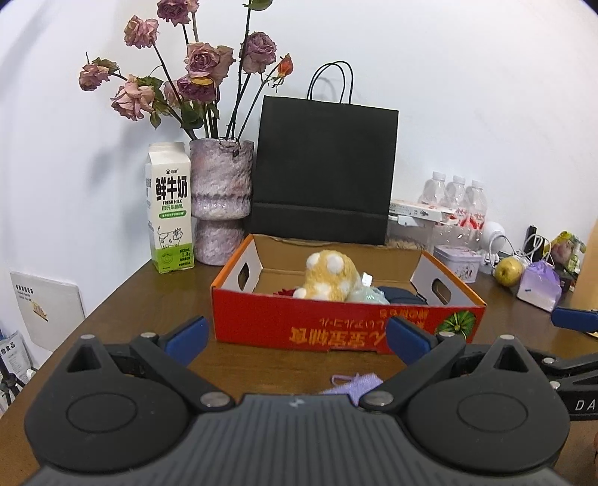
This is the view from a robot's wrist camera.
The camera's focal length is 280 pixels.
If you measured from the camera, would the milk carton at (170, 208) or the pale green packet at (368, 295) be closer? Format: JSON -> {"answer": "pale green packet"}
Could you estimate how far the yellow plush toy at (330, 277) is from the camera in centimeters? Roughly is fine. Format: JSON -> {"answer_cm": 32}
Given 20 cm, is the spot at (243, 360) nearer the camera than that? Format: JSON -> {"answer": false}
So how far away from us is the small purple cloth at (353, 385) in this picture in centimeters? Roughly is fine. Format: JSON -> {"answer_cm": 24}
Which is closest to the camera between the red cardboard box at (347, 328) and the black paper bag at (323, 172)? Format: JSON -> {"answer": "red cardboard box"}
